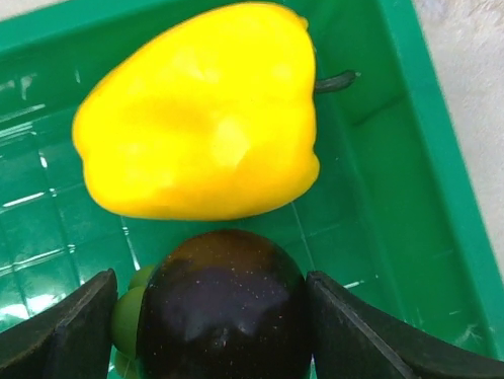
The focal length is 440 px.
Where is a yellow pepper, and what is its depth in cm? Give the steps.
Location: (193, 120)
Opposite edges: (75, 117), (313, 108)
Size in the image = √((313 - 75)² + (117 - 108)²) = 238 px
Actual size ≈ 8.1 cm
Depth = focal length × actual size / size in the image = 440 × 8.1 / 238 = 15.0 cm
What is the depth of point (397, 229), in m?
0.178
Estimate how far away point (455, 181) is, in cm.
14.1
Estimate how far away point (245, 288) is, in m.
0.123
